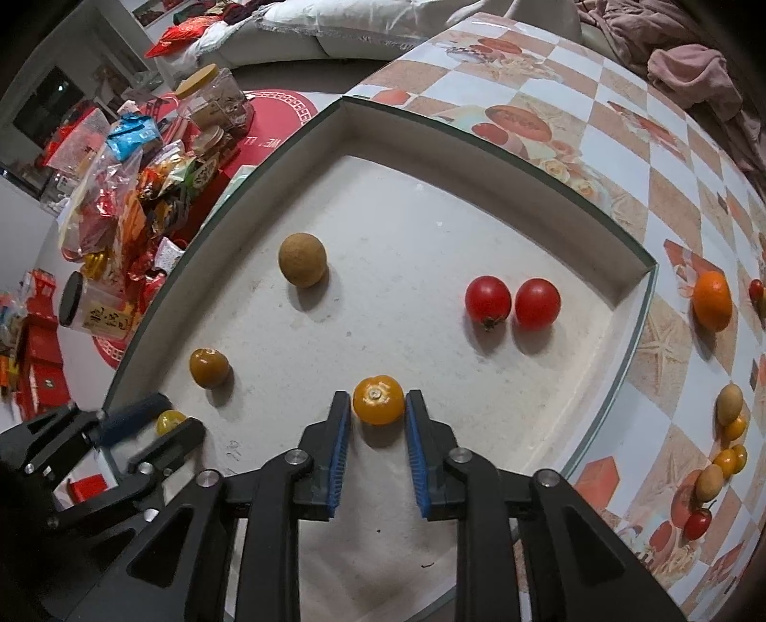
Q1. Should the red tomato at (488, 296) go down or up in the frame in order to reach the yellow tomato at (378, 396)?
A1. Down.

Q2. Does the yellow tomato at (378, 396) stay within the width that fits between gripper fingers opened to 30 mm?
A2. Yes.

